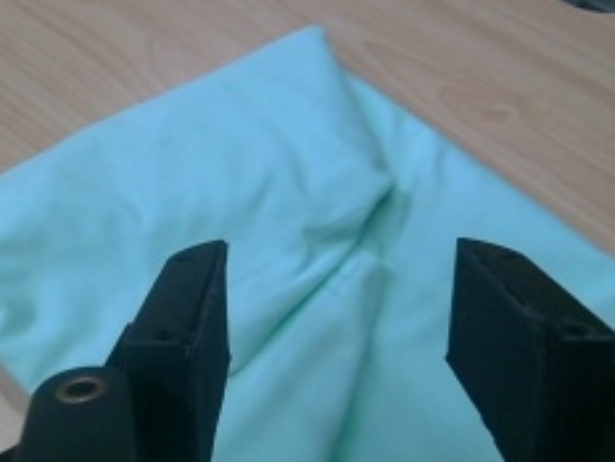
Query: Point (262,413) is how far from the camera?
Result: approximately 16.3 cm
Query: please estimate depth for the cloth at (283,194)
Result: approximately 20.1 cm
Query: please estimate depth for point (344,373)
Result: approximately 16.9 cm
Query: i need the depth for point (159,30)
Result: approximately 25.0 cm
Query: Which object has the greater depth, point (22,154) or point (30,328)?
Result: point (22,154)
